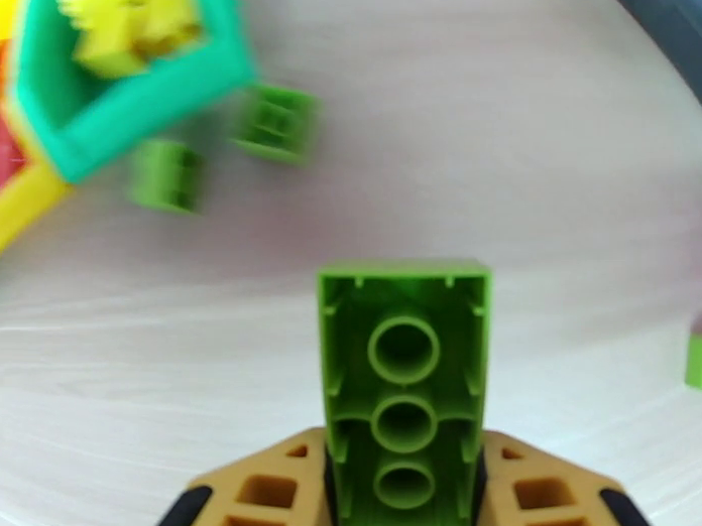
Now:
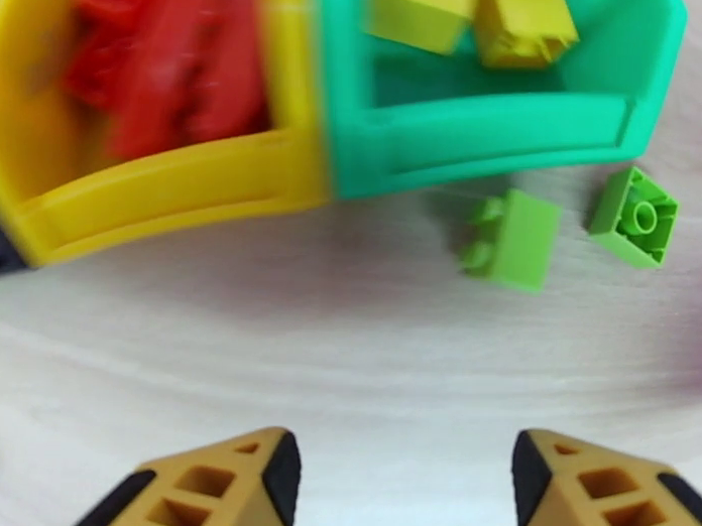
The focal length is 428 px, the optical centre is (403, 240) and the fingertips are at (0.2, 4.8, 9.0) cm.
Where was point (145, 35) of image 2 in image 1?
out of view
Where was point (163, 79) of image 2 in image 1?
[4, 153]
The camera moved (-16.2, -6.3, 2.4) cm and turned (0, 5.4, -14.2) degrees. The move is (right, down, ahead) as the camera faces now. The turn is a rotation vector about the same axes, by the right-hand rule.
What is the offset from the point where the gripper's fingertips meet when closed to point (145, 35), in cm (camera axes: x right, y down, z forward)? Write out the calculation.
In image 1: out of view, so can't triangulate
Depth ~ 10.4 cm
Right of the camera ~ -8.3 cm
Down from the camera ~ -6.6 cm
From the fingertips = (right, down, depth) - fingertips = (-8.3, -6.6, 10.4) - (0.2, 4.8, 9.0) = (-8.5, -11.4, 1.4) cm
Between the fingers? no
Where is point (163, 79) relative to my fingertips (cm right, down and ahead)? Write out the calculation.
In image 1: (4, 153)
Lens distortion: too large to triangulate
Depth ~ 11.3 cm
Right of the camera ~ -7.8 cm
Down from the camera ~ -5.2 cm
From the fingertips = (right, down, depth) - fingertips = (-7.8, -5.2, 11.3) - (0.2, 4.8, 9.0) = (-8.0, -10.0, 2.3) cm
Between the fingers? no
